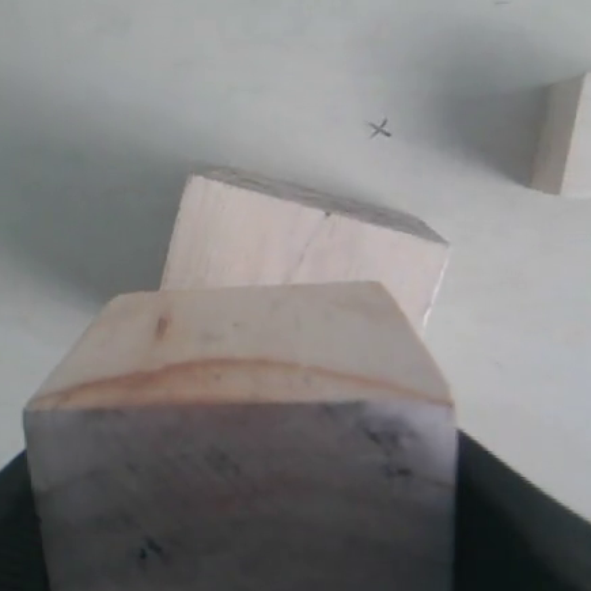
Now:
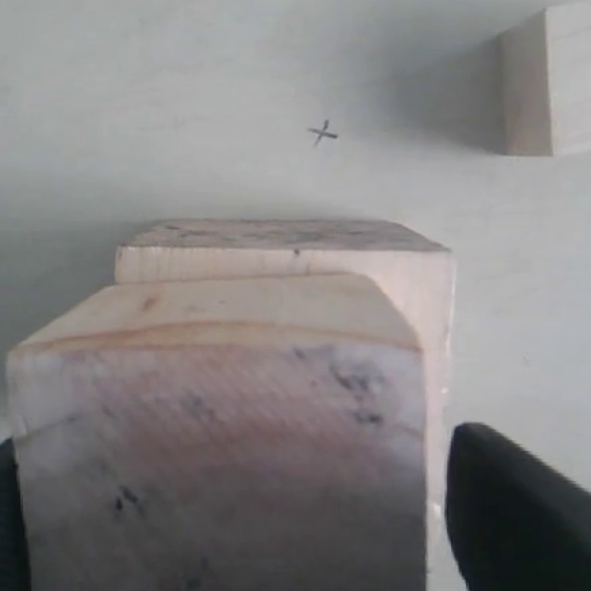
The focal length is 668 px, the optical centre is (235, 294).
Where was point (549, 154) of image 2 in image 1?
[558, 193]
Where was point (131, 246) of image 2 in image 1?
[200, 176]
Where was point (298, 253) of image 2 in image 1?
[328, 215]
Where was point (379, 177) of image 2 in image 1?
[415, 179]
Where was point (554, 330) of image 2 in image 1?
[528, 347]
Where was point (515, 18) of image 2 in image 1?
[567, 73]
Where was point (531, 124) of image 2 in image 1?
[551, 165]
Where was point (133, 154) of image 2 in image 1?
[215, 106]
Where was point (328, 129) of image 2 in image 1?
[384, 127]
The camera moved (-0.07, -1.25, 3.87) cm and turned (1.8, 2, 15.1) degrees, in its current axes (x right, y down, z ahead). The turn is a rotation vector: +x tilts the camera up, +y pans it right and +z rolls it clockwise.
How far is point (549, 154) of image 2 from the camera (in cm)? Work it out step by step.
In image 1: (558, 193)
Lens distortion: small
With the camera's turn undone = (558, 193) rotated by (-1.8, -2, -15.1) degrees = (494, 140)
Parallax in x = 494 - 549 = -55 px
Pixels from centre = 494 - 235 = 259 px
Depth = (focal length * move right - pixels from centre * move ahead) / parallax = (668 * (-0.07) - 259 * 3.87) / (-55) = (-46.76 - 1002.33) / (-55) = -1049.09 / (-55) = 19.1 cm
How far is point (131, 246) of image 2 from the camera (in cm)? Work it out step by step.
In image 1: (200, 176)
Lens distortion: small
With the camera's turn undone = (200, 176) rotated by (-1.8, -2, -15.1) degrees = (150, 213)
Parallax in y = 213 - 246 = -33 px
Pixels from centre = 213 - 294 = -81 px
Depth = (focal length * move down - pixels from centre * move ahead) / parallax = (668 * (-1.25) - (-81) * 3.87) / (-33) = (-835 - (-313.47)) / (-33) = -521.53 / (-33) = 15.8 cm
